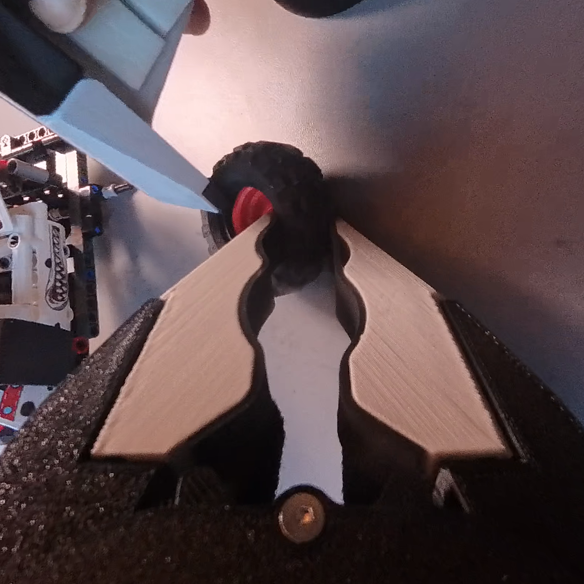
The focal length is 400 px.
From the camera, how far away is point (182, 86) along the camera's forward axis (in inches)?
7.97

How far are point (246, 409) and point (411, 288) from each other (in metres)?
0.051

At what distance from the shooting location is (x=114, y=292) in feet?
0.840

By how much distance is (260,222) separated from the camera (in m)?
0.127

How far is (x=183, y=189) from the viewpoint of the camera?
0.423 ft

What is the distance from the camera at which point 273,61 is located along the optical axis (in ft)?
0.540

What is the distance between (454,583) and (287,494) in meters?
0.024

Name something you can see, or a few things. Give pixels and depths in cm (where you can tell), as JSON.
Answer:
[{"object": "grey table", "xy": [508, 150], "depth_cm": 11.3}, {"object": "red hub", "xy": [251, 211]}]

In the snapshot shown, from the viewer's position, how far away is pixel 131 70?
0.106 meters

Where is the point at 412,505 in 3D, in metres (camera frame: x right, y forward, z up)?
(0.017, 0.058, -0.030)

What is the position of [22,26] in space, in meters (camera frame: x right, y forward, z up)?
(-0.055, 0.082, 0.055)

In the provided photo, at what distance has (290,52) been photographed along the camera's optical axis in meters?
0.159

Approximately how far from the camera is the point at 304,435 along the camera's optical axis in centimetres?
17.1
